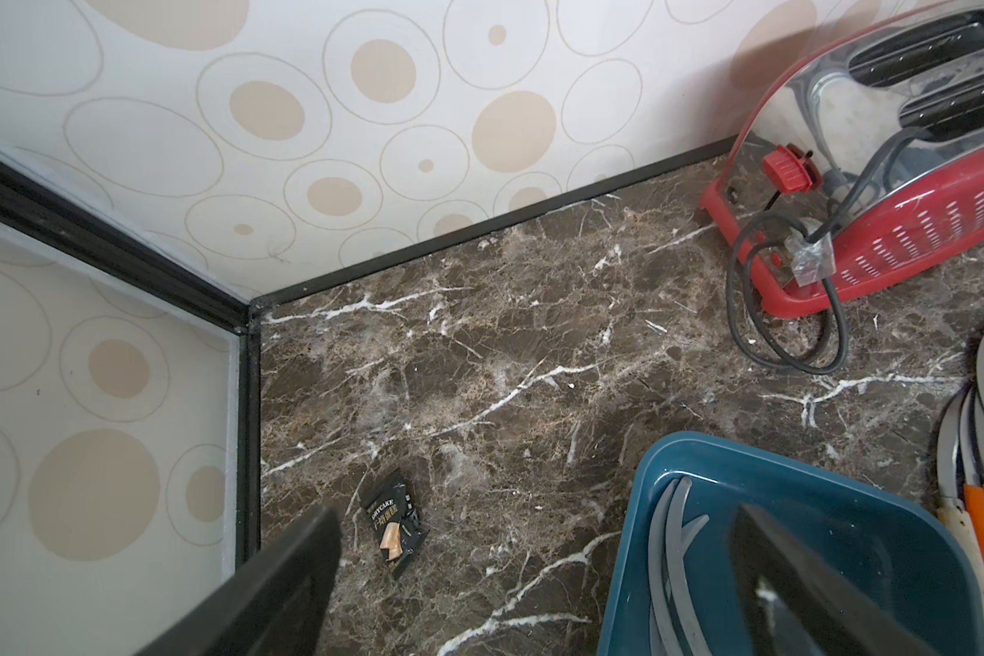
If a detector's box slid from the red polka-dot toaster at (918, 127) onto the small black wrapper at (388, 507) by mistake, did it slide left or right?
left

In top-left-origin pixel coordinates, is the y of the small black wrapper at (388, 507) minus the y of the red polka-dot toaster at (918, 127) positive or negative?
positive

